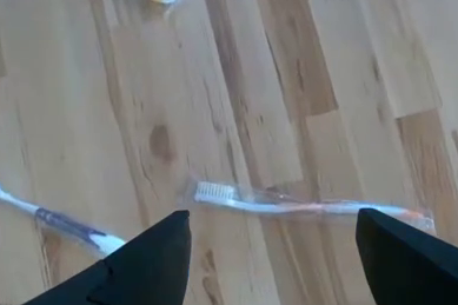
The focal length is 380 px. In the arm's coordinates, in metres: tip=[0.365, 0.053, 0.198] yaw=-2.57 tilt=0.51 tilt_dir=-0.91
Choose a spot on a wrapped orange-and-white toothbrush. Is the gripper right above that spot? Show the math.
Wrapped orange-and-white toothbrush: pixel (301, 204)
Going straight down, the gripper lands at: (269, 217)
Gap right in the picture ≈ 0.027 m
Gap up in the picture ≈ 0.011 m
Picture right, in the arm's axes = (cos(yaw), sin(yaw)) = (cos(-2.57), sin(-2.57)) = (-0.841, -0.541)
Picture up, in the arm's axes = (-sin(yaw), cos(yaw)) = (0.541, -0.841)
Move = gap right × picture right + gap up × picture up = 0.027 × (-0.841, -0.541) + 0.011 × (0.541, -0.841) = (-0.017, -0.024) m
New position = tip + move = (0.365, 0.053) + (-0.017, -0.024) = (0.348, 0.029) m
Length of the move = √((-0.017)² + (-0.024)²) = 0.029 m
Lined up (within 0.02 m)? 0.029 ≥ 0.02, so no
